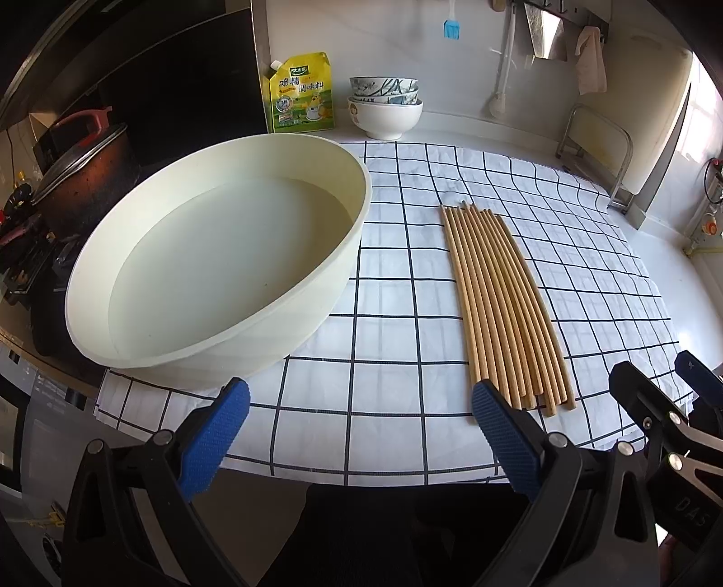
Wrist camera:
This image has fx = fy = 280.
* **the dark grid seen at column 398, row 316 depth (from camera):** 21 centimetres
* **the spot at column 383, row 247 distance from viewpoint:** 26 centimetres
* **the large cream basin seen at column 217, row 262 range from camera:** 22 centimetres
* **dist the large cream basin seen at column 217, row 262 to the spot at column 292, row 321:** 13 centimetres
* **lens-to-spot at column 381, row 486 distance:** 13 centimetres
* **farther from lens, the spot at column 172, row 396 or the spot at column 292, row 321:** The spot at column 172, row 396
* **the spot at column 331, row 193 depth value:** 27 centimetres
